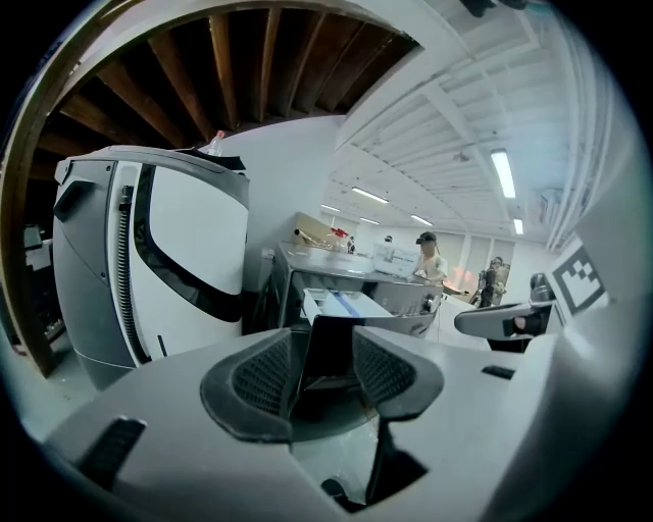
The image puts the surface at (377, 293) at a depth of 0.35 metres.
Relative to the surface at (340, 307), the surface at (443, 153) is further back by 1.45 metres.
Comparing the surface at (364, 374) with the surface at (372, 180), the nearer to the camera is the surface at (364, 374).
